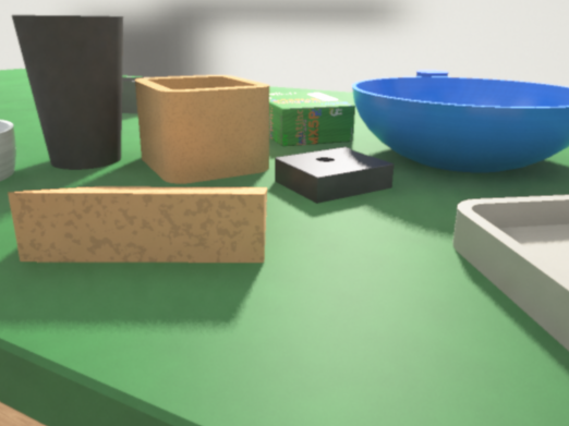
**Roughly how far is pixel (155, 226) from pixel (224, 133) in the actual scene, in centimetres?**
13.2 centimetres

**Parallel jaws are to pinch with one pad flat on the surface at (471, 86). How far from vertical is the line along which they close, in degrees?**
79 deg

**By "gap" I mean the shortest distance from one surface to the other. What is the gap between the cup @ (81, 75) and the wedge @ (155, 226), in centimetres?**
4.6 centimetres

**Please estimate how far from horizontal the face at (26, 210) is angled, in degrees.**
90 deg

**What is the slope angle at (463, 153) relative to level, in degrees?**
47 deg

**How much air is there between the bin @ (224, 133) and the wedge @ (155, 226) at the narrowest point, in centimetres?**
0.8 centimetres

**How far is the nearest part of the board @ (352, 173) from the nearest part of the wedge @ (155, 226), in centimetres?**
1.1 centimetres

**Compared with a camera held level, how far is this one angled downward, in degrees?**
22 deg

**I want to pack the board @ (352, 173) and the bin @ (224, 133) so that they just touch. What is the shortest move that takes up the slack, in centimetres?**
2.3 centimetres

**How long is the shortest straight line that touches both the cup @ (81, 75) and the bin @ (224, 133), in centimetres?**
0.9 centimetres

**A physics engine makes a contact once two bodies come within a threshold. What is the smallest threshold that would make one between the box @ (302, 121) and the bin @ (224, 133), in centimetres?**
4.0 centimetres

